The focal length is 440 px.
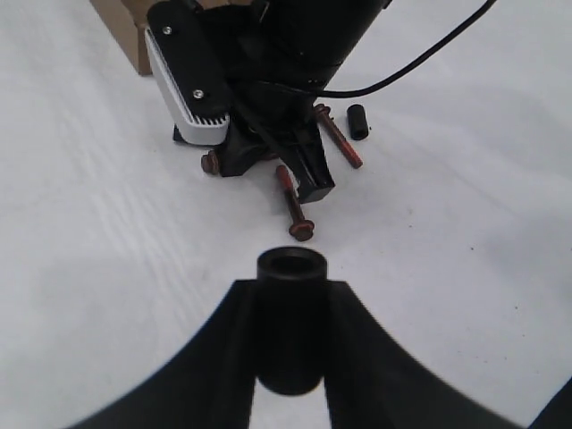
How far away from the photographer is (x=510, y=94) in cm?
54.3

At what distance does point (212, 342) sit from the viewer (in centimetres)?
8.4

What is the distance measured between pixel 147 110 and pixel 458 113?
332mm

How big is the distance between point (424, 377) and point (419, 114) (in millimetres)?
440

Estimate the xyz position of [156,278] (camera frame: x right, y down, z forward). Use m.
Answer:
(-0.088, 0.056, 0.301)

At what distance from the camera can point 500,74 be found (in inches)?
22.22

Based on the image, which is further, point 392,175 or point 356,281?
point 392,175

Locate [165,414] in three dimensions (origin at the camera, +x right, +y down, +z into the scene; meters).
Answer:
(-0.017, 0.030, 0.061)

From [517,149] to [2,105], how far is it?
1.616 feet

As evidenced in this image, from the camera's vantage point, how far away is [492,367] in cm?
31.9

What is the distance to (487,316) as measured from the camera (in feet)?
1.128

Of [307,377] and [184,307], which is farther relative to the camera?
[184,307]

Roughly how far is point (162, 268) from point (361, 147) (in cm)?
22.3

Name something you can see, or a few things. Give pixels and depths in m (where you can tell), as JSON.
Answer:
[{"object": "held sleeve", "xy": [290, 335], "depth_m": 0.106}, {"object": "loose bolt", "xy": [294, 204]}]

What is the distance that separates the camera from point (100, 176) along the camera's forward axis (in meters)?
0.337

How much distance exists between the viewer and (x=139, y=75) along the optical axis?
409 millimetres

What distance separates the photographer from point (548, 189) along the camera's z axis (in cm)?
45.2

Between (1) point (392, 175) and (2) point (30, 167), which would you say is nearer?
(2) point (30, 167)
